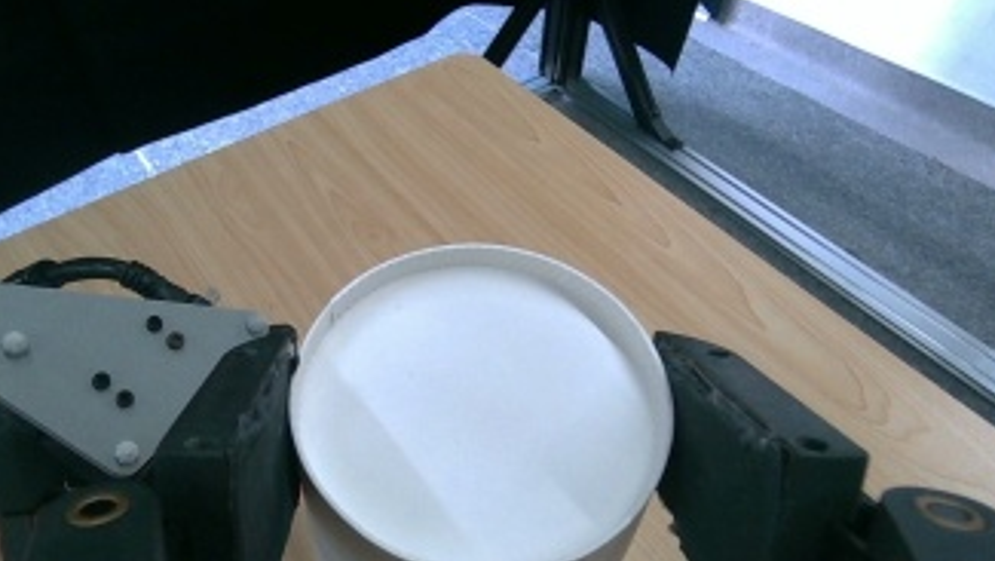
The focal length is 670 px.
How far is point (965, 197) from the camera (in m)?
1.34
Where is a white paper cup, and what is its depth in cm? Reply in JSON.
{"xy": [482, 412], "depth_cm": 9.1}
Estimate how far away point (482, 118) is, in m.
0.56
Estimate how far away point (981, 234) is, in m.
1.28
